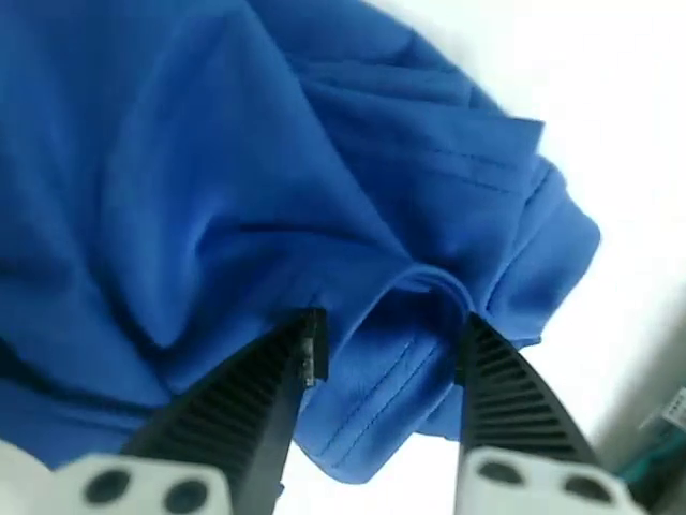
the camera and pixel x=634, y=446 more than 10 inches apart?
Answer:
Nope.
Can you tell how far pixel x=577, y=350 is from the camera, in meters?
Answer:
0.171
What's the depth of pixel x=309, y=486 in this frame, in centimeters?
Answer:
19.3
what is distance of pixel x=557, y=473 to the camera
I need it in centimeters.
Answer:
7.4
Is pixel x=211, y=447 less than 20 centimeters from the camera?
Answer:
Yep.
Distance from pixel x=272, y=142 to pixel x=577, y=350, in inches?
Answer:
5.0
